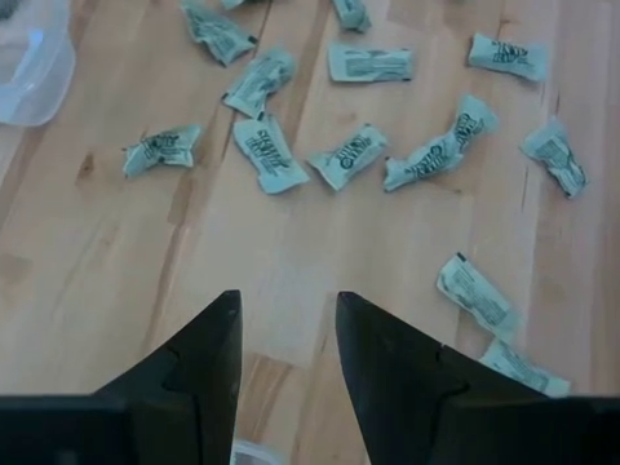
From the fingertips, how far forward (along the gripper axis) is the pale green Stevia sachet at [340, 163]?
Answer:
About 178 millimetres
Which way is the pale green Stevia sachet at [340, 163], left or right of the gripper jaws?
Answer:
Right
